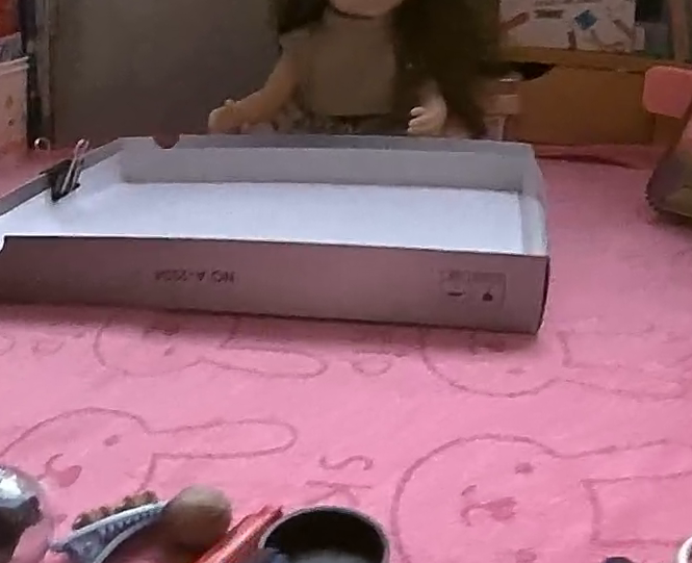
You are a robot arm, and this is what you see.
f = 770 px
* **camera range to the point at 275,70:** 62.3 centimetres
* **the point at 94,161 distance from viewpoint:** 52.6 centimetres
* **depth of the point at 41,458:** 24.7 centimetres
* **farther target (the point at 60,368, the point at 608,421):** The point at 60,368
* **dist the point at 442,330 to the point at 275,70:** 36.7 centimetres
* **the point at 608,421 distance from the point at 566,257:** 17.1 centimetres
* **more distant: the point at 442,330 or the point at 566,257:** The point at 566,257
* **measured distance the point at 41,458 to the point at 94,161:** 32.3 centimetres
